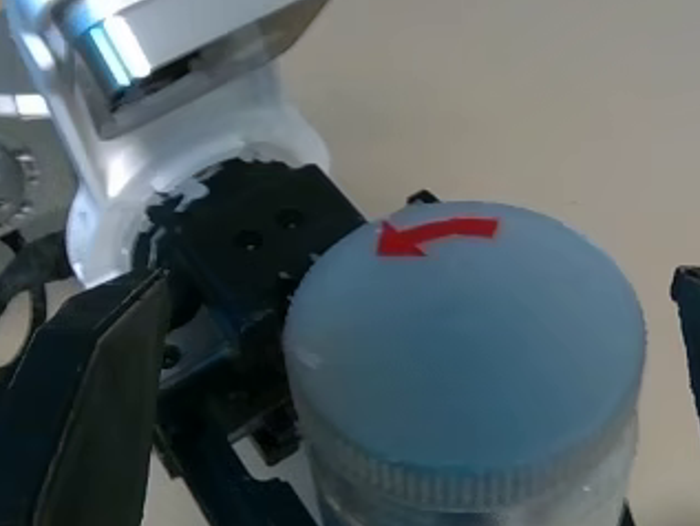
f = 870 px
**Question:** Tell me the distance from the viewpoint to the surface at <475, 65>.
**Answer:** Depth: 49.5 centimeters.

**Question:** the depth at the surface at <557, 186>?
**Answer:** Approximately 41.3 centimeters.

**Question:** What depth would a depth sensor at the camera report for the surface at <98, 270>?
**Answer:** 18.8 centimeters.

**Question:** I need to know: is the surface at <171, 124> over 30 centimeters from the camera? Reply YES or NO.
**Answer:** NO

